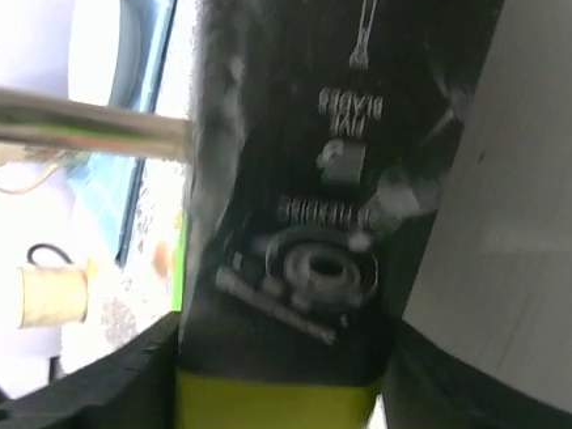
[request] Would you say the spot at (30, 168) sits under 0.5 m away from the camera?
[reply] nope
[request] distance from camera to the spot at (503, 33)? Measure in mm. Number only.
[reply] 147
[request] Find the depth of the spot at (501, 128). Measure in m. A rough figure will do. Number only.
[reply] 0.15
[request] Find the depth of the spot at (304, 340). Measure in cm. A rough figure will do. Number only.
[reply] 11
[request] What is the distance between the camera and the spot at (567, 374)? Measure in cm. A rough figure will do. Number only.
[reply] 12
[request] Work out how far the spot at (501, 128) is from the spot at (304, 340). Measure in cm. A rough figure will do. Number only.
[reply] 8
